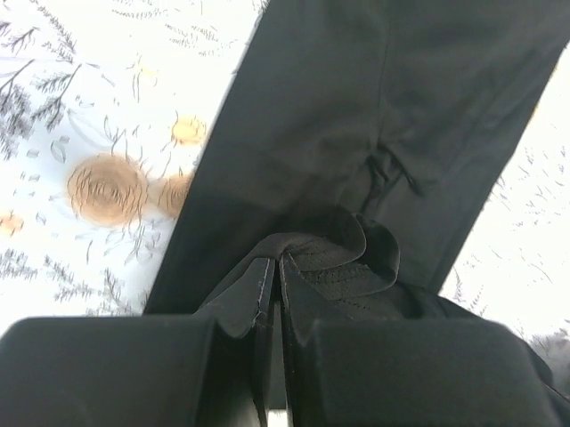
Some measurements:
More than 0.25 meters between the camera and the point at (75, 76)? no
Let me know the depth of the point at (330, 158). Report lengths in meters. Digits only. 0.23
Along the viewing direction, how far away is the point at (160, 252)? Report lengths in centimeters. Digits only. 21
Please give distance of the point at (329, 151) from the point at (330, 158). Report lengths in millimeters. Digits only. 5
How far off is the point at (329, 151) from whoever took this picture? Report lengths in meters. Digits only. 0.22
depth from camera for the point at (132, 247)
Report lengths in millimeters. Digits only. 203
